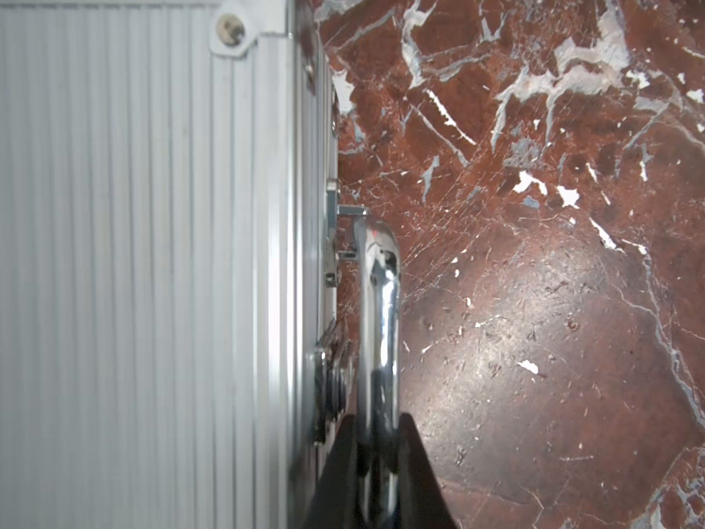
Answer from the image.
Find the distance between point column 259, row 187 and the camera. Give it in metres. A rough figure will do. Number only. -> 0.07
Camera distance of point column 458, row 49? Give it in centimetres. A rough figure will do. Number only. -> 14
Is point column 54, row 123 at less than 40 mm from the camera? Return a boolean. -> false
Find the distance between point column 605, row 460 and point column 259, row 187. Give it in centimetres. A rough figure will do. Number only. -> 21
